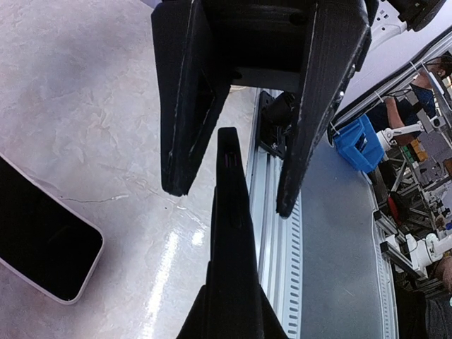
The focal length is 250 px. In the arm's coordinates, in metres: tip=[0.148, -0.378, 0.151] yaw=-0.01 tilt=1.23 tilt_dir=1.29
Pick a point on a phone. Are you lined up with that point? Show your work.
Phone: pixel (51, 247)
Going straight down, the gripper lands at: (131, 312)
Error right in the picture ≈ -0.081 m
Error up in the picture ≈ 0.034 m
Picture right, in the arm's axes = (cos(yaw), sin(yaw)) = (cos(-0.01), sin(-0.01)) = (1.000, -0.010)
Picture up, in the arm's axes = (-sin(yaw), cos(yaw)) = (0.010, 1.000)
Move = error right × picture right + error up × picture up = -0.081 × (1.000, -0.010) + 0.034 × (0.010, 1.000) = (-0.081, 0.035) m
New position = tip + move = (0.148, -0.378) + (-0.081, 0.035) = (0.067, -0.343) m
Length of the move = √((-0.081)² + 0.035²) = 0.088 m
Lined up (within 0.02 m)? 0.088 ≥ 0.02, so no
